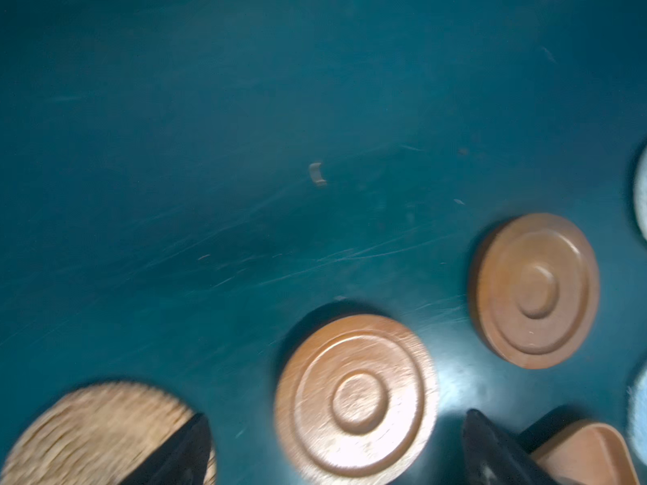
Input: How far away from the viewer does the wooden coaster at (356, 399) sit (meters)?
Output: Around 0.167 m
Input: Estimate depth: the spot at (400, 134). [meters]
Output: Around 0.189 m
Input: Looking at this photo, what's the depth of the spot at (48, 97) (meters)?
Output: Around 0.159 m
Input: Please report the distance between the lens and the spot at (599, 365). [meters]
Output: Around 0.206 m
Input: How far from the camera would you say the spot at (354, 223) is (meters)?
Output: Around 0.180 m
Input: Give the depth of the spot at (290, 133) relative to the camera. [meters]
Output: Around 0.177 m
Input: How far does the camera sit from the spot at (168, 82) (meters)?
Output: Around 0.168 m
